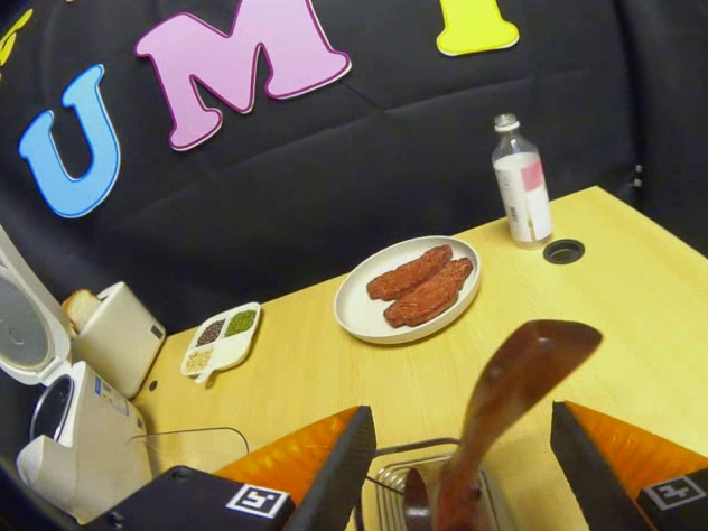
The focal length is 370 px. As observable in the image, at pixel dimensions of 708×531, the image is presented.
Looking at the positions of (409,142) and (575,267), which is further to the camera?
(409,142)

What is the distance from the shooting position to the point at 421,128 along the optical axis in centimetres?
58.7

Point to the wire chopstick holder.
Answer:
(434, 520)

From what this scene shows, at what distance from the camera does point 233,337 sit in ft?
1.808

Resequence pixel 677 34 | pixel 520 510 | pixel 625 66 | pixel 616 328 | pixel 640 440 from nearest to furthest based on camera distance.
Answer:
pixel 640 440, pixel 520 510, pixel 616 328, pixel 677 34, pixel 625 66

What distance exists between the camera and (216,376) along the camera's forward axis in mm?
506

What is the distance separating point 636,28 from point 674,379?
773mm

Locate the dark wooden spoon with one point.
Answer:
(502, 401)

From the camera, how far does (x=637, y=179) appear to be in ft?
2.058

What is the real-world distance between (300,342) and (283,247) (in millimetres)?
267

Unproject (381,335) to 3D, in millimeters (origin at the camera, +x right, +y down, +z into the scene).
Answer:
(28, 87, 389)

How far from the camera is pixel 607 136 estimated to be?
0.578m

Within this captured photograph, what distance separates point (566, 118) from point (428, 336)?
56.3 centimetres

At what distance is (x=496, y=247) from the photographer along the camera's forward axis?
47.1 cm

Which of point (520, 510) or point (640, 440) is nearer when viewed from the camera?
point (640, 440)

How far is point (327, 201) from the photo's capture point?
0.652 meters

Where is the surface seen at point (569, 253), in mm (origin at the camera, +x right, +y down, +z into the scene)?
(262, -15, 385)

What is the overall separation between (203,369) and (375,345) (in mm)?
299

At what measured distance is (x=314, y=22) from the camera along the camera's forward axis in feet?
1.605
